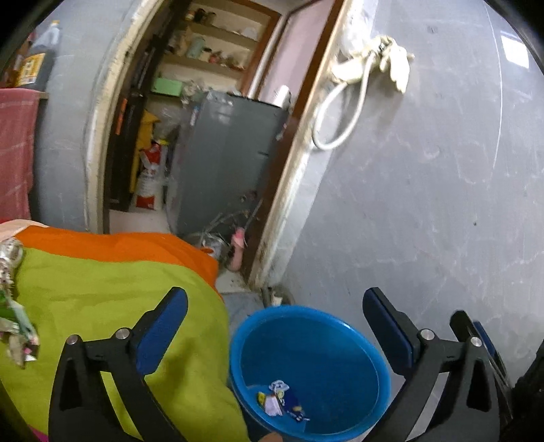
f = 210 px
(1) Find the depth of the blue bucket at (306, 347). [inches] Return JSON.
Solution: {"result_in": 15.2}
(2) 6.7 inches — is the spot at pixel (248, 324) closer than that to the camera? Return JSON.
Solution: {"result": false}
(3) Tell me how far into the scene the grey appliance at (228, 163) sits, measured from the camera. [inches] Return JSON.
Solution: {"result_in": 40.0}
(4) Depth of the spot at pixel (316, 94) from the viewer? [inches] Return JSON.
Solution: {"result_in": 26.5}
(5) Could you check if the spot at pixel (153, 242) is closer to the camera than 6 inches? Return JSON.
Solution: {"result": false}
